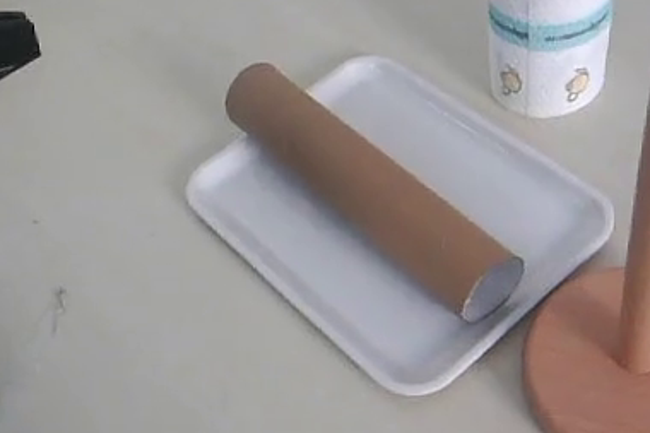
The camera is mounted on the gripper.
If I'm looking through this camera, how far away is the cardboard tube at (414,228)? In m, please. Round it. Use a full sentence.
Along the camera's viewing axis, the cardboard tube at (414,228) is 0.51 meters out.
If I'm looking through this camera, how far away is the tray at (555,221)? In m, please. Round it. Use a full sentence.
Along the camera's viewing axis, the tray at (555,221) is 0.55 meters out.
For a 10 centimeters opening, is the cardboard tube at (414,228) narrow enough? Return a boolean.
true
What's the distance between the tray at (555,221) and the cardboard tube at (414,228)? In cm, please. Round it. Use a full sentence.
The vector from the tray at (555,221) to the cardboard tube at (414,228) has a length of 10 centimeters.
